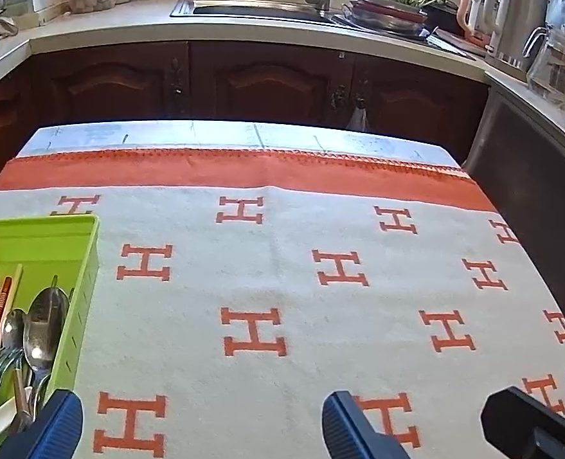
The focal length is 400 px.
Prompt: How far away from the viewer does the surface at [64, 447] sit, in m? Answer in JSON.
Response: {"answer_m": 0.08}

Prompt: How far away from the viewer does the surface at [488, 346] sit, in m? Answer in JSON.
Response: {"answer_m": 0.32}

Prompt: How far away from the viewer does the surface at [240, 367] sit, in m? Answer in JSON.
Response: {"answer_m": 0.27}

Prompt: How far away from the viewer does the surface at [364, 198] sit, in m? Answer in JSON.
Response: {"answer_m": 0.46}

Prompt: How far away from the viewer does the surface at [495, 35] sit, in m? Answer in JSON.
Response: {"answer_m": 0.93}

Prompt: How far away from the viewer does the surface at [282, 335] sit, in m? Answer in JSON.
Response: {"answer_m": 0.29}

